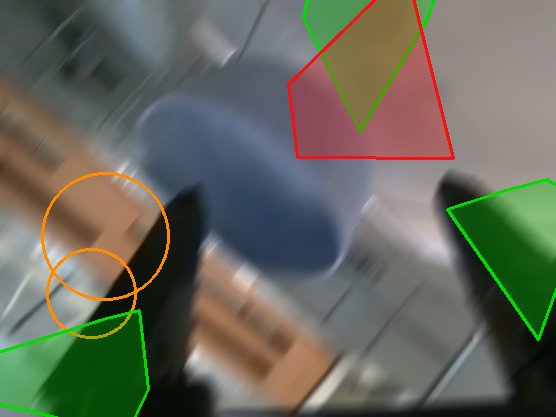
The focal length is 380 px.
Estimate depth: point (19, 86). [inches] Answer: 7.8 inches, roughly.
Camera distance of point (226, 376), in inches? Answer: 8.5 inches or so.
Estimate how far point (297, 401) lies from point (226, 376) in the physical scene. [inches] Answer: 1.9 inches or so.
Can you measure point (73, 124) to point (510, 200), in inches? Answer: My estimate is 13.0 inches.
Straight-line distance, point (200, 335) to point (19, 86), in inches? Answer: About 6.4 inches apart.
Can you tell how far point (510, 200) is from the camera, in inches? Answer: That's 12.3 inches.
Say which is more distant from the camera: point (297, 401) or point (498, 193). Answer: Point (498, 193) is the farther one.
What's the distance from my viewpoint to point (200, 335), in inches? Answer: Estimated at 8.4 inches.
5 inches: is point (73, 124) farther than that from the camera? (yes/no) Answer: yes
